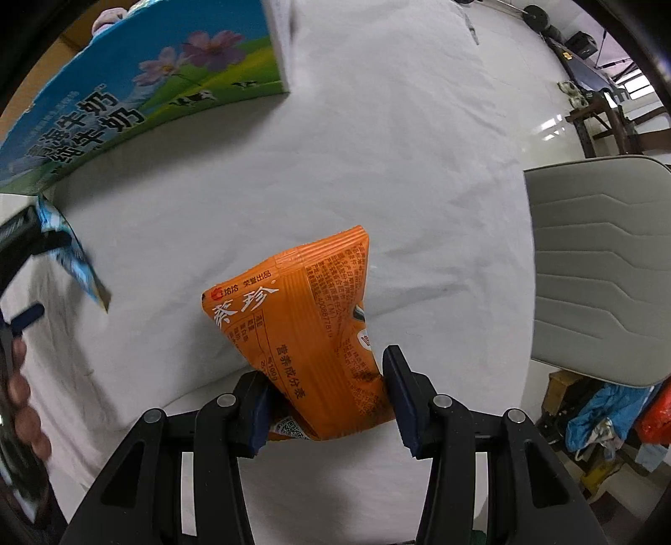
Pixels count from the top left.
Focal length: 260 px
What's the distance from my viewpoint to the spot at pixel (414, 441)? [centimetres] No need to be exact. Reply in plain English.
The distance from the camera to the spot at pixel (414, 441) is 6 centimetres.

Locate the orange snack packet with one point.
(310, 336)

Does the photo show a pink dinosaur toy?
no

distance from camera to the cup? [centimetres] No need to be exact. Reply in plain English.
I can't tell, because I don't see any cup.

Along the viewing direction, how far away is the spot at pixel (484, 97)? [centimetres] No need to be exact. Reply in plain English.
The spot at pixel (484, 97) is at a depth of 15 centimetres.

